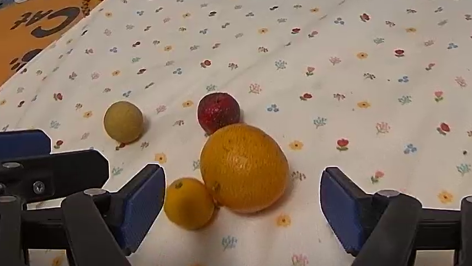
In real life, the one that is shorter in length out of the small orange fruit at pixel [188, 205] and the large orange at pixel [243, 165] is the small orange fruit.
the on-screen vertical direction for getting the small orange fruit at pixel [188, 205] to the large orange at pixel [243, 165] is up
